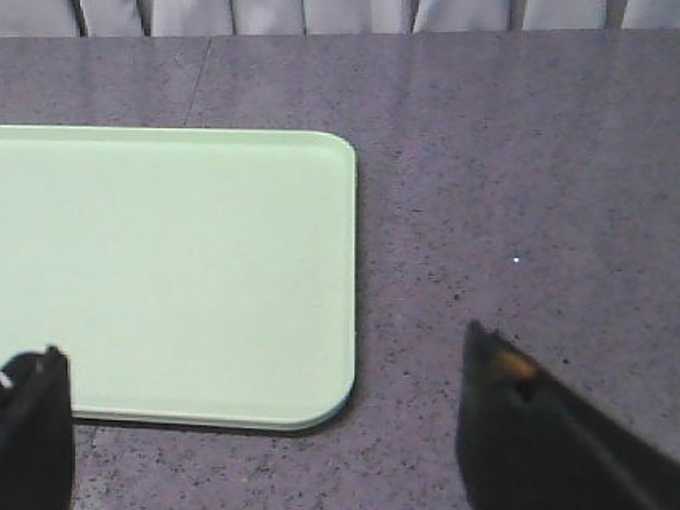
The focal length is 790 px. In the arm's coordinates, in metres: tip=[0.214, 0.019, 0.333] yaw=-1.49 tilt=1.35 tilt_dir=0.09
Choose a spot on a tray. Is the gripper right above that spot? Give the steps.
Tray: pixel (177, 257)
Where the gripper would land: below the picture
Gap right in the picture ≈ -0.064 m
Gap up in the picture ≈ 0.304 m
Picture right, in the arm's axes = (cos(yaw), sin(yaw)) = (cos(-1.49), sin(-1.49)) = (0.081, -0.997)
Picture up, in the arm's axes = (-sin(yaw), cos(yaw)) = (0.997, 0.081)
Move = gap right * picture right + gap up * picture up = -0.064 * (0.081, -0.997) + 0.304 * (0.997, 0.081) = (0.298, 0.088) m
Goal = tip + move = (0.214, 0.019) + (0.298, 0.088) = (0.512, 0.107) m
Length of the move = sqrt(0.298^2 + 0.088^2) = 0.311 m
Lined up (within 0.02 m)? 0.311 >= 0.02, so no
